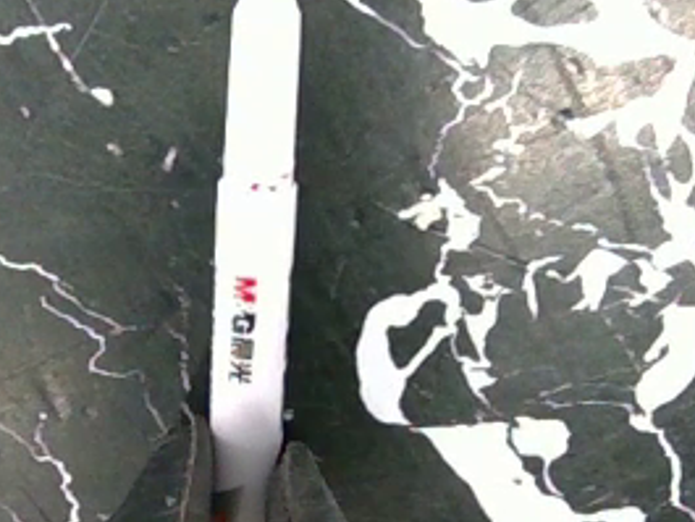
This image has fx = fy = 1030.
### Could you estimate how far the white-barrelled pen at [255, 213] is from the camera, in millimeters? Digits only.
125

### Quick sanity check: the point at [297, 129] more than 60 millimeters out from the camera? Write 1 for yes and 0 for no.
1

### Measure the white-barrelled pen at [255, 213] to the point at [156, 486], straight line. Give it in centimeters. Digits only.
3.5

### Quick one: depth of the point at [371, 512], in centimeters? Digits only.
15.2

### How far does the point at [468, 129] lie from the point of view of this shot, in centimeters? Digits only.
13.1

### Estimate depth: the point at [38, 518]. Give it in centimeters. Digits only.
15.2

